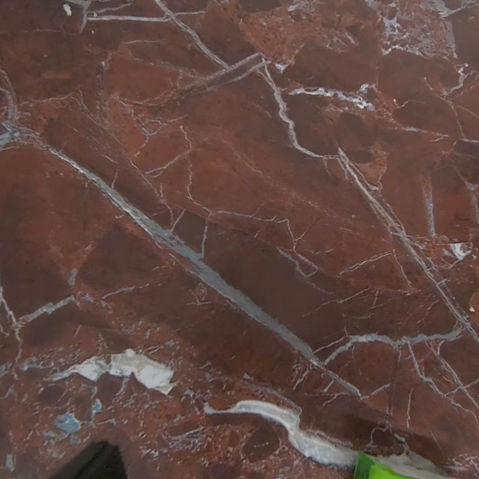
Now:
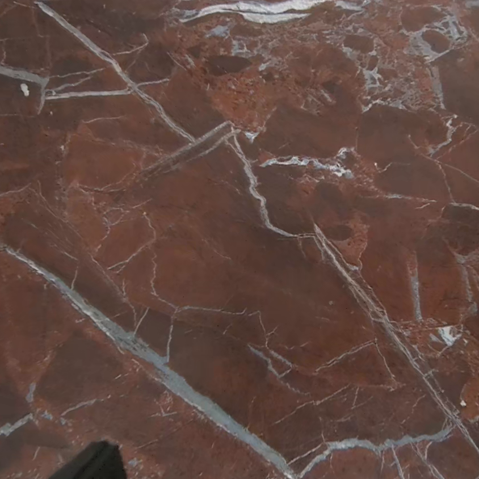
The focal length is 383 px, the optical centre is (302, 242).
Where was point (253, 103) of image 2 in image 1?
[282, 38]
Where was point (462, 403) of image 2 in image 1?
[471, 309]
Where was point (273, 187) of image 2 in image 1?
[300, 113]
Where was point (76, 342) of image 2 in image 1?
[116, 235]
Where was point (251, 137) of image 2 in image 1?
[280, 68]
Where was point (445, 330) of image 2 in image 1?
[456, 246]
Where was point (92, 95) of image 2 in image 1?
[132, 19]
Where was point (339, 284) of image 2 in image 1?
[360, 200]
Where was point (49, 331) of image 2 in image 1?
[90, 224]
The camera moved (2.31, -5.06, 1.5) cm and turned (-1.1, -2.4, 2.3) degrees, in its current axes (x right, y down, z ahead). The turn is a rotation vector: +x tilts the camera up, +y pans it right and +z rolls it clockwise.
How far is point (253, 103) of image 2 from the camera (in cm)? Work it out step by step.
In image 1: (282, 38)
Lens distortion: small, but non-square pixels can throw off triangulation
Depth by eye ≈ 23.9 cm
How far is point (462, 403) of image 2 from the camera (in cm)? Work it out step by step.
In image 1: (471, 309)
Lens distortion: small, but non-square pixels can throw off triangulation
Depth by eye ≈ 19.8 cm
